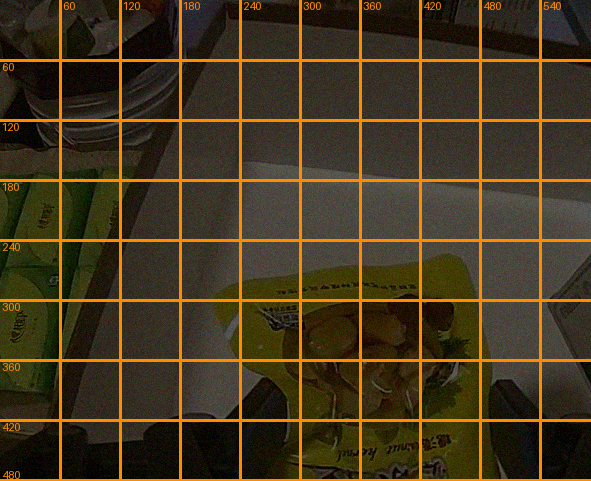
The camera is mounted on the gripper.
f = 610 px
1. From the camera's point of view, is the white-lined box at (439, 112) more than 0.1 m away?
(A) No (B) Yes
B
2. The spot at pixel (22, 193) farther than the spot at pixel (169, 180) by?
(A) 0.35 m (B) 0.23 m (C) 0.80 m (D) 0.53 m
A
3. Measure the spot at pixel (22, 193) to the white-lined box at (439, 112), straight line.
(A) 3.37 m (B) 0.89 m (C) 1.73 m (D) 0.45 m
D
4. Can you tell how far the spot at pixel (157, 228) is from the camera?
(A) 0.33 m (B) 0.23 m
B
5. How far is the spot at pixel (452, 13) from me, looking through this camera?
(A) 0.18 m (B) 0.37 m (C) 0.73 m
B
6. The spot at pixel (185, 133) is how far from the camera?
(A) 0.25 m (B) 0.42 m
A
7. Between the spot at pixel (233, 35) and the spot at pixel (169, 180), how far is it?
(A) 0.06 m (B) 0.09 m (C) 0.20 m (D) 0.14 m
B
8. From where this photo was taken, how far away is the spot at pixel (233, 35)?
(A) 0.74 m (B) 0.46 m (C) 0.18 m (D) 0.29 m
D
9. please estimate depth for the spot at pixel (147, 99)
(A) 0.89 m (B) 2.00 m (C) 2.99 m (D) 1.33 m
A
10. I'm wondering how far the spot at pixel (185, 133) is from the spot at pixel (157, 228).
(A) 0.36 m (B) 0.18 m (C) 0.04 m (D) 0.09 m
C
